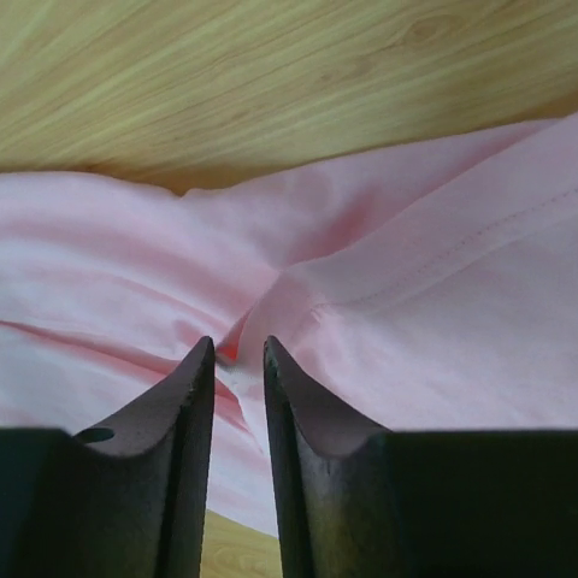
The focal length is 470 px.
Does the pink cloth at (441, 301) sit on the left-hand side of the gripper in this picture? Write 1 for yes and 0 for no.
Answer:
0
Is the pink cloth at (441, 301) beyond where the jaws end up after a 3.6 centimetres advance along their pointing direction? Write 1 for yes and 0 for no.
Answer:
0
